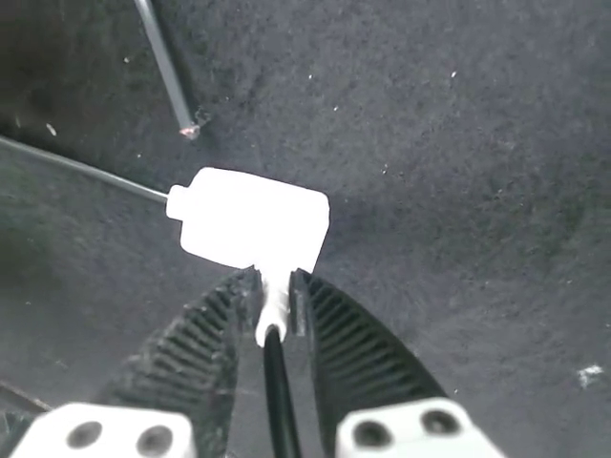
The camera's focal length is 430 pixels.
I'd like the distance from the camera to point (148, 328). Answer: around 19.9 centimeters
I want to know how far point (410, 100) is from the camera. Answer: around 14.1 centimeters
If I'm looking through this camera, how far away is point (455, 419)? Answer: around 7.7 centimeters
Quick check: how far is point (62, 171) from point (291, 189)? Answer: around 8.6 centimeters
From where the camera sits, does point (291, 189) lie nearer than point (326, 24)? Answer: nope
